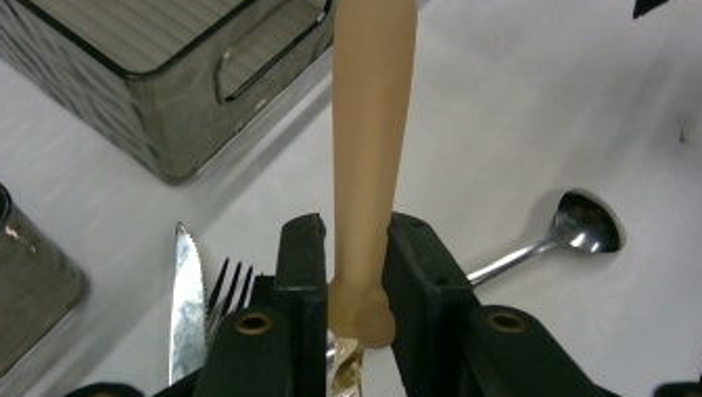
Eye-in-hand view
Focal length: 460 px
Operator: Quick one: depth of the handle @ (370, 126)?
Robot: 9.1 cm
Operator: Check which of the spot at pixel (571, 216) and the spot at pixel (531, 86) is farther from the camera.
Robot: The spot at pixel (531, 86)
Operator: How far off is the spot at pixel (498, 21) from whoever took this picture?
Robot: 30.9 cm
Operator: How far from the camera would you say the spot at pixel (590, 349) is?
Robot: 21.2 cm
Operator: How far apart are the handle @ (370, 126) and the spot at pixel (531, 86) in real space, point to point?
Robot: 22.8 cm
